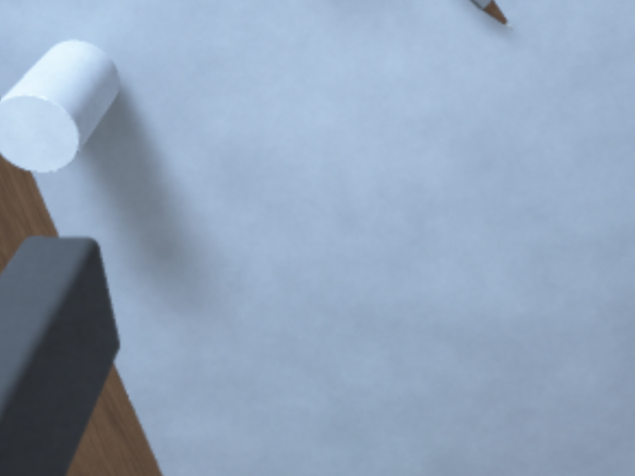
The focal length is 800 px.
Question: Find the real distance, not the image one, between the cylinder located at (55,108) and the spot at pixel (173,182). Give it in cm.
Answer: approx. 11.8 centimeters

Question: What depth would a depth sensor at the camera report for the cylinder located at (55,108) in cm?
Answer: approx. 40.0 centimeters

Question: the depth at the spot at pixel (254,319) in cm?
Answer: approx. 56.6 centimeters

